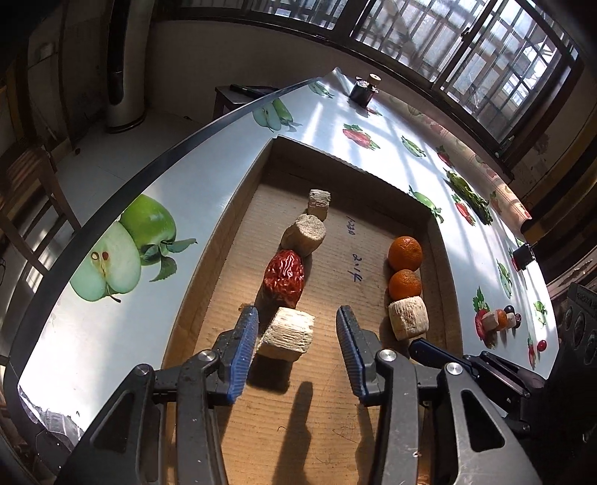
Prompt: To grasp the pale chunk, what opening width is needed? In inches, please. Format: JSON
Response: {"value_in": 1.0}

Prompt: If I drew a straight line from the pale cylinder at [408, 317] to the red date at [284, 277], how long would it be? In inches, please. Format: JSON
Response: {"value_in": 3.8}

Prompt: Range to the red date? In inches, please. Format: JSON
Response: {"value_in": 5.5}

